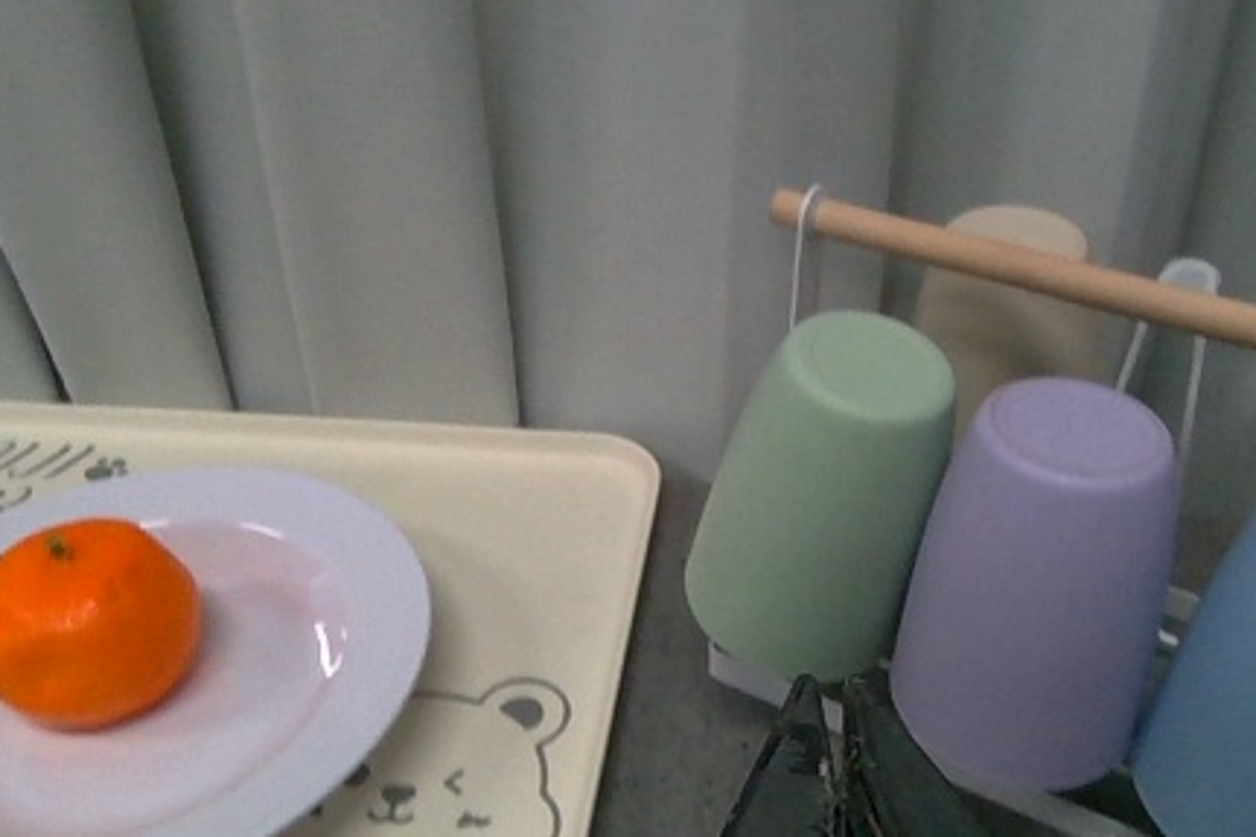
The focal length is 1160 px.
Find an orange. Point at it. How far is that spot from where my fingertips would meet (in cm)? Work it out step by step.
Where the fingertips would meet: at (797, 707), depth ≈ 10.0 cm
Orange: at (85, 608), depth ≈ 39.8 cm
Ahead = object depth − fingertip depth = 39.8 − 10.0 = 29.8 cm
Right of the fingertips ≈ -22.2 cm
Down from the fingertips ≈ 3.3 cm
Distance = √(ahead² + right² + down²) = √(29.8² + (-22.2)² + 3.3²) = 37.3 cm
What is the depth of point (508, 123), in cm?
49.4
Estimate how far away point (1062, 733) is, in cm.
32.9
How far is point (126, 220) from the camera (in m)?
0.52
